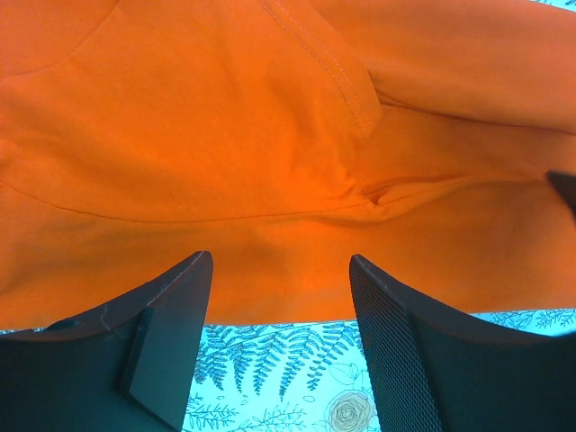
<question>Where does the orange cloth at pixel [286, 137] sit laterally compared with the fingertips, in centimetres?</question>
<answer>right by 0.4 centimetres</answer>
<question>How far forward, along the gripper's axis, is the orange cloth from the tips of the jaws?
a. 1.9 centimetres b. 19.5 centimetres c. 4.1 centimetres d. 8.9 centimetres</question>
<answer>d.</answer>
